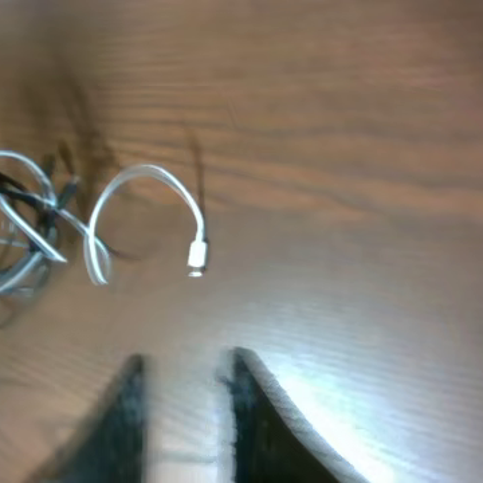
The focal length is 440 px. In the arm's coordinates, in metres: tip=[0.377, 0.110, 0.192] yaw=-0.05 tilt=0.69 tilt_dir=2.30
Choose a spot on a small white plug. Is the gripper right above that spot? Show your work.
Small white plug: pixel (197, 260)
Spot straight below the gripper: (343, 309)
Offset right in the image: about -0.101 m
Offset up in the image: about 0.029 m
Image right, in the arm's axes = (cos(yaw), sin(yaw)) = (cos(-0.05), sin(-0.05)) = (0.999, -0.050)
Image up, in the arm's axes = (-sin(yaw), cos(yaw)) = (0.050, 0.999)
Move = offset right * image right + offset up * image up = -0.101 * (0.999, -0.050) + 0.029 * (0.050, 0.999) = (-0.099, 0.034) m
New position = tip + move = (0.377, 0.110) + (-0.099, 0.034) = (0.278, 0.144) m
Length of the move = sqrt((-0.099)^2 + 0.034^2) = 0.105 m
Lined up (within 0.02 m)? 0.105 >= 0.02, so no
